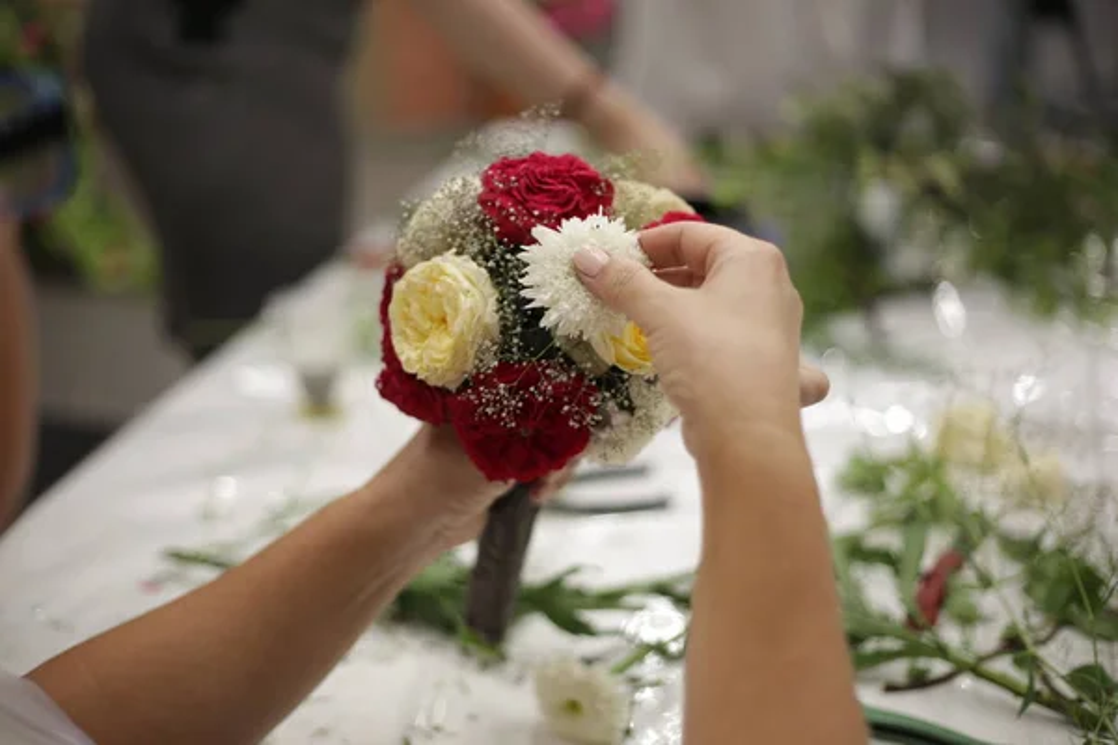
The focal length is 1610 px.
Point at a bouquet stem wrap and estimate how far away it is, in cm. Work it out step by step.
Location: (500, 565)
Edges: (483, 639), (518, 485)
Size in pixels = √((518 − 483)² + (639 − 485)²) = 158 px
Real size ≈ 9.4 cm
Distance = focal length × real size / size in pixels = 1610 × 9.4 / 158 = 95.8 cm
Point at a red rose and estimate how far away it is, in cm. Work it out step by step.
Location: (403, 379)
Edges: (384, 274), (422, 419)
Size in pixels = √((422 − 384)² + (419 − 274)²) = 150 px
Real size ≈ 8.0 cm
Distance = focal length × real size / size in pixels = 1610 × 8.0 / 150 = 85.9 cm
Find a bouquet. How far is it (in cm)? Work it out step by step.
Location: (522, 336)
Edges: (496, 641), (533, 153)
Size in pixels = √((533 − 496)² + (641 − 153)²) = 489 px
Real size ≈ 24.9 cm
Distance = focal length × real size / size in pixels = 1610 × 24.9 / 489 = 82.0 cm
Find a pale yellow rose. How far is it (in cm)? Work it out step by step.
Location: (444, 319)
Edges: (436, 384), (451, 254)
Size in pixels = √((451 − 436)² + (384 − 254)²) = 131 px
Real size ≈ 6.6 cm
Distance = focal length × real size / size in pixels = 1610 × 6.6 / 131 = 81.1 cm
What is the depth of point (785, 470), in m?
0.695
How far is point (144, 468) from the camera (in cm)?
122.2
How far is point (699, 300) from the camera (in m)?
0.731
